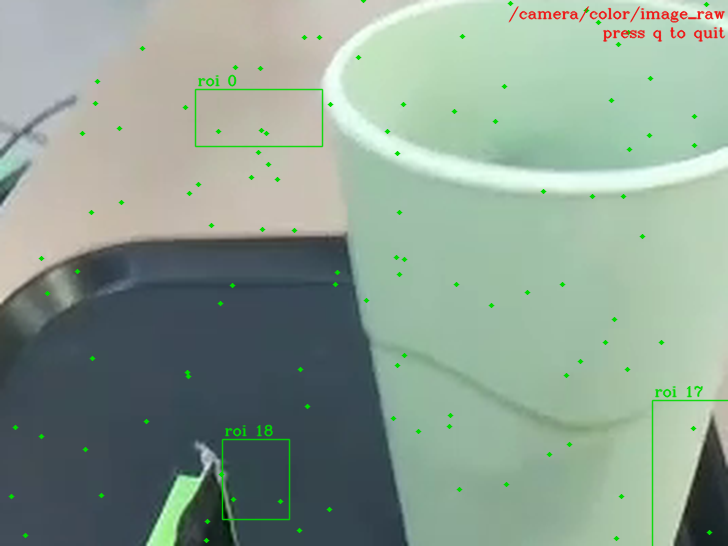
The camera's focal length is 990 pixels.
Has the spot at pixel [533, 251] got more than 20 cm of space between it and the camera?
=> No.
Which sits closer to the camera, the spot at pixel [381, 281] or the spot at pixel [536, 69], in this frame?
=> The spot at pixel [381, 281].
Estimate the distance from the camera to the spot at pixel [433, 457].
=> 19.7 cm.
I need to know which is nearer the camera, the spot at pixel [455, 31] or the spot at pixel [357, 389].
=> The spot at pixel [455, 31].
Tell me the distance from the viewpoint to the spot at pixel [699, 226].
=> 14.8 cm.
